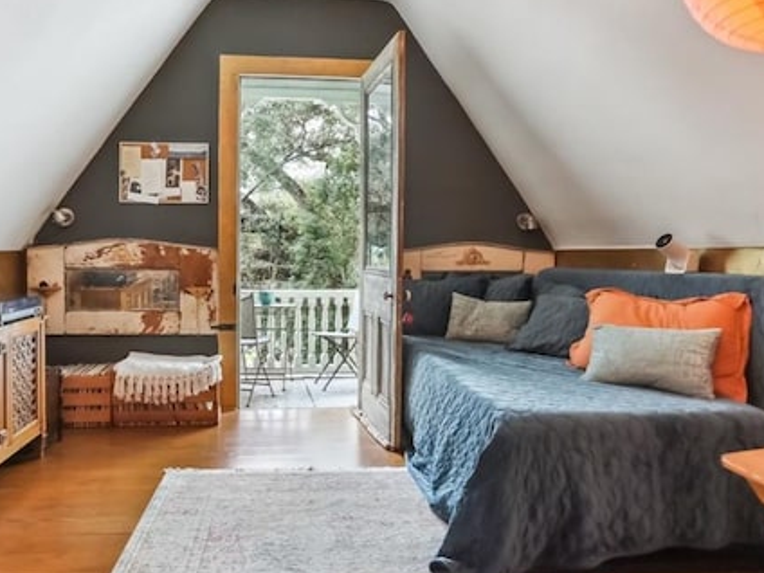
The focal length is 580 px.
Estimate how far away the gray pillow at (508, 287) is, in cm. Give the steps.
Opposite edges: (486, 287), (532, 287)
Real size ≈ 30.8 cm
Size in pixels = 532 − 486 = 46 px
Distance = focal length × real size ÷ size in pixels = 580 × 30.8 ÷ 46 = 388.3 cm
